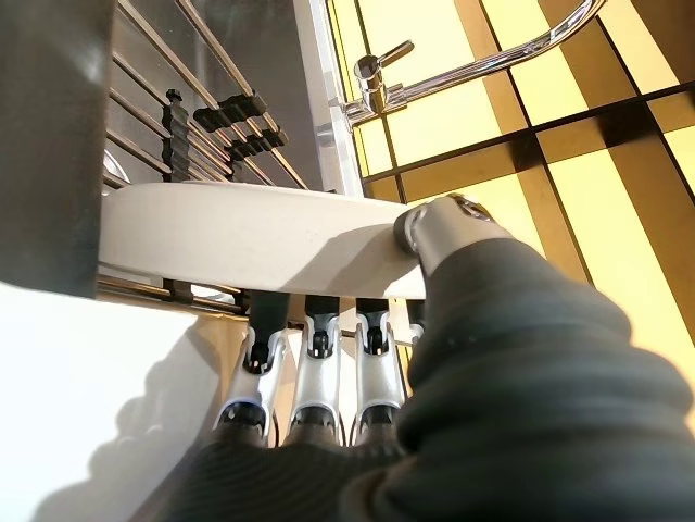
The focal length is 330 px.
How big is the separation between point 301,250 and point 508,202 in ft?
1.76

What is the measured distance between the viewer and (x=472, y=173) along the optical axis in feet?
1.92

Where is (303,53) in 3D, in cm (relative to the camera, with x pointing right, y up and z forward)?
(-6.9, 35.5, 55.7)

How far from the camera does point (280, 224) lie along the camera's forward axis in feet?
0.33

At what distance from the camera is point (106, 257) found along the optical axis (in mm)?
96

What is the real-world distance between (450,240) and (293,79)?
57.5 cm

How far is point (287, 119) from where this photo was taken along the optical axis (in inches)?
20.88

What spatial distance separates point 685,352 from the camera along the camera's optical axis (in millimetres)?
440

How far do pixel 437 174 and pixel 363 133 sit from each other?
16.5 cm

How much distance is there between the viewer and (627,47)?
561 millimetres

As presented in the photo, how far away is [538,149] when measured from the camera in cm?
55.3

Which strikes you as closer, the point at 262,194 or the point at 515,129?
the point at 262,194

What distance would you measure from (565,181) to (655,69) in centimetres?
23.9

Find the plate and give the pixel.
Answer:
(240, 233)

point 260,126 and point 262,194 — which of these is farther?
point 260,126

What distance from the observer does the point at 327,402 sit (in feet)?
0.40

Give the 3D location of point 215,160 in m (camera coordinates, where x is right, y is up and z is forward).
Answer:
(-0.122, 0.100, 0.314)

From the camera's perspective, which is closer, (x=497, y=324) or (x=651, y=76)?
(x=497, y=324)
